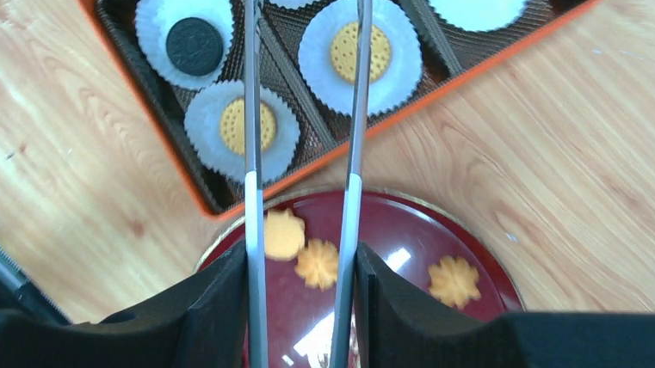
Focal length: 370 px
Q1. After a left-right flip of the picture, where would the golden cookie at (344, 39) sit relative to the black cookie at (195, 47): left or right?
A1. left

Q2. Sliding the black cookie at (195, 47) straight sideways out of the frame, which way is the longer trip, left or right?
A2. right

